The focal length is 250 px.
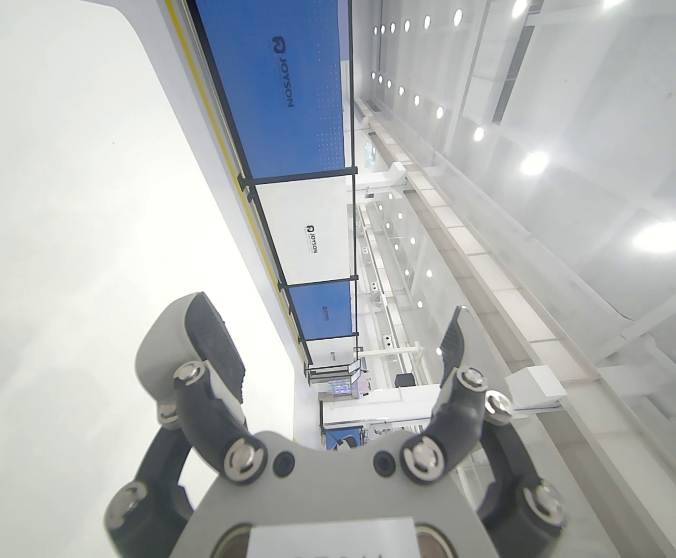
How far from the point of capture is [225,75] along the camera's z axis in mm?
1687

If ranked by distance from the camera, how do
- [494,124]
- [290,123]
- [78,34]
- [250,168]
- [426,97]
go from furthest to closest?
[426,97] → [494,124] → [250,168] → [290,123] → [78,34]

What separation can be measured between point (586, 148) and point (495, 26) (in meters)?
3.176

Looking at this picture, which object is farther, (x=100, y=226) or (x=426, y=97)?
(x=426, y=97)

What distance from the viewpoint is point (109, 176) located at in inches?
9.15

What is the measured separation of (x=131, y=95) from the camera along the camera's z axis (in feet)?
0.879

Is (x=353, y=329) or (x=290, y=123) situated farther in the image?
(x=353, y=329)

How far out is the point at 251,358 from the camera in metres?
0.557

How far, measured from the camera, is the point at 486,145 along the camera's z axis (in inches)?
189.88

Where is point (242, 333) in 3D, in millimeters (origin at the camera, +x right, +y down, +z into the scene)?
(-201, 87, 520)

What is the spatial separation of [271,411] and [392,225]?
798.3cm

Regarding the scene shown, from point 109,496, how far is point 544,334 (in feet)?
17.567

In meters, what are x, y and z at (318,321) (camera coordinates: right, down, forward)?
(-0.240, 0.429, 3.677)

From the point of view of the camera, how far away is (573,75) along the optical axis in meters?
3.211

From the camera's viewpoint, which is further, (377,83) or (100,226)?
(377,83)

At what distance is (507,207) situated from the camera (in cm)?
456.8

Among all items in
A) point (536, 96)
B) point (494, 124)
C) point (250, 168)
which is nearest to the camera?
point (250, 168)

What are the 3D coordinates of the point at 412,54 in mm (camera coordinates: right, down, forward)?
(2221, -6861, 6691)

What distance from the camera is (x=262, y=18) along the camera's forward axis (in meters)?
1.479

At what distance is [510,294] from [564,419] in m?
2.162

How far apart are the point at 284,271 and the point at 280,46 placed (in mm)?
1961

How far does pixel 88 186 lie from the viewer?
21.0 cm

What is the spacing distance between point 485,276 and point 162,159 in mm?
5459
